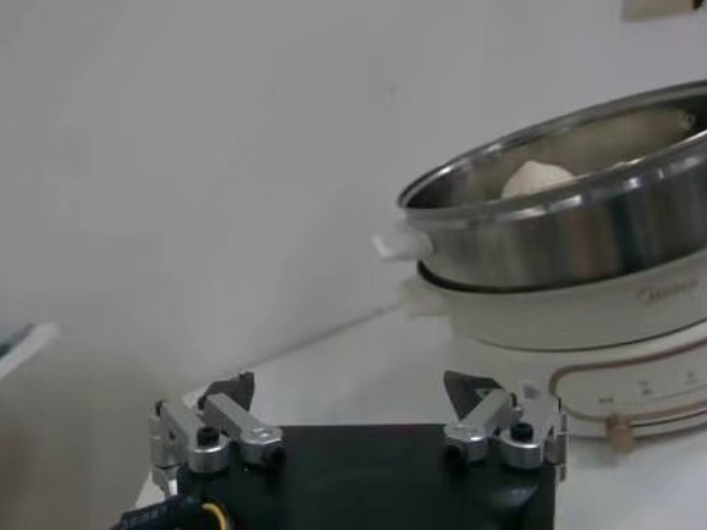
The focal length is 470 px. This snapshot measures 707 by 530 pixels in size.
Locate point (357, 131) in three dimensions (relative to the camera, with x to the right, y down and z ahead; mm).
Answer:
(6, -199, 712)

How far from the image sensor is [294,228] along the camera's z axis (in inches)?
29.10

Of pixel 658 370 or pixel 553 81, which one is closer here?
pixel 658 370

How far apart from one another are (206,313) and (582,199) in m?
0.60

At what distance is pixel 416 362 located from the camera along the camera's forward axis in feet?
1.98

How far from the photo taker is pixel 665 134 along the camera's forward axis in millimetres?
495

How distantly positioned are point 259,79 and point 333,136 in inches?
5.22

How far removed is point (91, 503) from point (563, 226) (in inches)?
36.02

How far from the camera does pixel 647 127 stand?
50.5 cm

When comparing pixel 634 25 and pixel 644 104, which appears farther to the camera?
pixel 634 25

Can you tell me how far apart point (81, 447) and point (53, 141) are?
1.695ft

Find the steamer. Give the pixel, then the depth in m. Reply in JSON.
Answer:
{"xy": [611, 216], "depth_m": 0.313}

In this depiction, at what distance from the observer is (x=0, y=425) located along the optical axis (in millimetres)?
769

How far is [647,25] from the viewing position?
2.351 feet

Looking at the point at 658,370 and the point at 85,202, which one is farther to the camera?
the point at 85,202

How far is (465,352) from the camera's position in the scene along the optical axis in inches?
18.05

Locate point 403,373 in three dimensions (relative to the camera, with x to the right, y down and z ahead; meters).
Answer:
(0.062, 0.134, 0.589)

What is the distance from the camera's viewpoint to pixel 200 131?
2.256 feet
